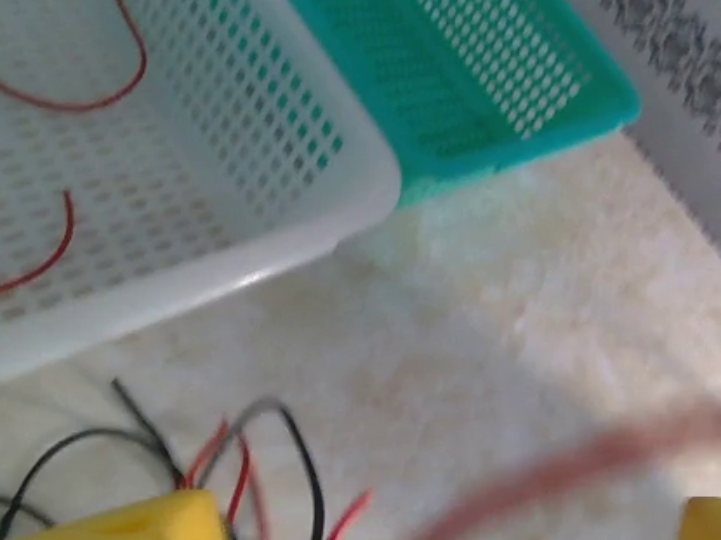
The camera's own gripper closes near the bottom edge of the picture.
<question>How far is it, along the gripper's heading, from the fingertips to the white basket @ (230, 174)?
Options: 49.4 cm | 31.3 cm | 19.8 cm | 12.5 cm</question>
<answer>31.3 cm</answer>
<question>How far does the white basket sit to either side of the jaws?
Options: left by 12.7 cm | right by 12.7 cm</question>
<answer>left by 12.7 cm</answer>
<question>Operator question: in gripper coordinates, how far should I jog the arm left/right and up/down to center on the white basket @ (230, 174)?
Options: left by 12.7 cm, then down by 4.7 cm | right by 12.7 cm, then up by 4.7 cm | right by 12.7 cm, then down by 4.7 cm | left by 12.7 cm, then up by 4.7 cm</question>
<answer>left by 12.7 cm, then down by 4.7 cm</answer>
